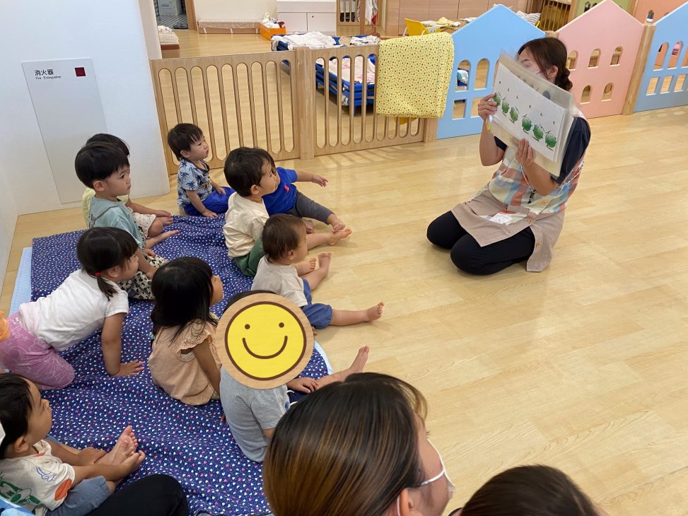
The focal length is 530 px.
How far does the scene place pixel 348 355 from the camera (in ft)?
6.57

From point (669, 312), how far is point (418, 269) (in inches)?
41.9

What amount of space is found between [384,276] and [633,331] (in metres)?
1.05

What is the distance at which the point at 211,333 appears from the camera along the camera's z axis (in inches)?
63.2

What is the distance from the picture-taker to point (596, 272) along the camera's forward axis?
2.48 m

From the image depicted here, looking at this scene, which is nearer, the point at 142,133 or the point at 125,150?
the point at 125,150

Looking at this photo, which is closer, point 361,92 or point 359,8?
point 361,92

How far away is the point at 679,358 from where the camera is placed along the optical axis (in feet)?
6.52

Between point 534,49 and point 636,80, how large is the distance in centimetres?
264

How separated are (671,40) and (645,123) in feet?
2.23

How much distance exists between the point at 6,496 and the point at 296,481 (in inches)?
35.3

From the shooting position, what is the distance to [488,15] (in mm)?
3650

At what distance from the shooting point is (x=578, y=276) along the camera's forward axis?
2456mm

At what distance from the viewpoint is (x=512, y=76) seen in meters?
2.24

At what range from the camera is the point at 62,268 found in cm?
244

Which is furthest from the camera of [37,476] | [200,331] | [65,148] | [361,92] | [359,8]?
[359,8]

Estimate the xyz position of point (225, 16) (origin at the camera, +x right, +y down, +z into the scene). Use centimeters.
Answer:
(-172, -350, 763)

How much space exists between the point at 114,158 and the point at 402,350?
1.44 meters

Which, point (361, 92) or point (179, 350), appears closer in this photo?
point (179, 350)

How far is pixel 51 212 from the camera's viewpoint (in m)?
3.01

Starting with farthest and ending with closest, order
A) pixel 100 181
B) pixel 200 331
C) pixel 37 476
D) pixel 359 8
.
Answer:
1. pixel 359 8
2. pixel 100 181
3. pixel 200 331
4. pixel 37 476

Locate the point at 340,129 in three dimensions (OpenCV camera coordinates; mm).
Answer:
(-25, -900, 3699)

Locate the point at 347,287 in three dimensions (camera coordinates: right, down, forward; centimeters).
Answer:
(2, 13, 238)
